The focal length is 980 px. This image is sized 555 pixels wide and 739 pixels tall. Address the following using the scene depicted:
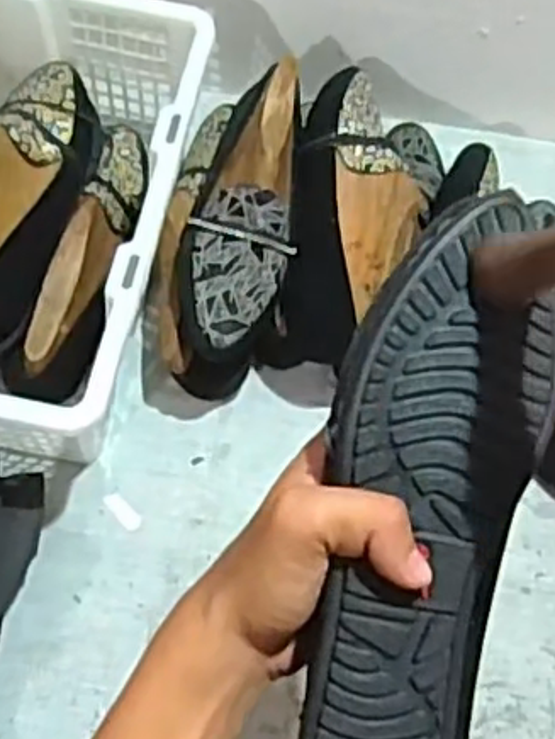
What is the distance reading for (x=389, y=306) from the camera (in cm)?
37.3

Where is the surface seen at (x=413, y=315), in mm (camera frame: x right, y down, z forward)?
(51, -20, 369)

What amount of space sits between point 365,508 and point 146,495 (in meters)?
0.414

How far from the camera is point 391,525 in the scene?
0.351 m

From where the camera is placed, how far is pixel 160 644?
377 mm

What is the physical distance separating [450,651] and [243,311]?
36.5cm

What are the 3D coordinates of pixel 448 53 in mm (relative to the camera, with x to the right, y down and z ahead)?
(142, -262, 814)

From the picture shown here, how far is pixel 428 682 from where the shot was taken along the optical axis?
36.3cm

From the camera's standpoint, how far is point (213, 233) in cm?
70.6

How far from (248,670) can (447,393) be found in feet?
0.430

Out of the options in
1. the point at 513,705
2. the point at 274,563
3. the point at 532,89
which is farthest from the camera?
the point at 532,89

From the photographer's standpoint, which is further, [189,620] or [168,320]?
[168,320]

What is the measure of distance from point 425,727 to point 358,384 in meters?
0.127

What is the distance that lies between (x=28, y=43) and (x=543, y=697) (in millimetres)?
627

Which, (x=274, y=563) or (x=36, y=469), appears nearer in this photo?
(x=274, y=563)

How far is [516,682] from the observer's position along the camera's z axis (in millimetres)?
700

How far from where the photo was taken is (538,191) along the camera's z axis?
886 mm

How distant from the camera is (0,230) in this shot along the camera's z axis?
68.3cm

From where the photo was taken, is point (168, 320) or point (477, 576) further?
point (168, 320)

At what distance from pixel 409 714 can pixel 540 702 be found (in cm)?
37.7

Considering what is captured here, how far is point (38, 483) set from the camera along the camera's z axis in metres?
0.713

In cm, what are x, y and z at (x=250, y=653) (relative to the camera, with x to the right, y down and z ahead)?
(-1.0, 10.8, 37.8)

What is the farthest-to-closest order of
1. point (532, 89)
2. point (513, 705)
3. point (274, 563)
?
point (532, 89)
point (513, 705)
point (274, 563)
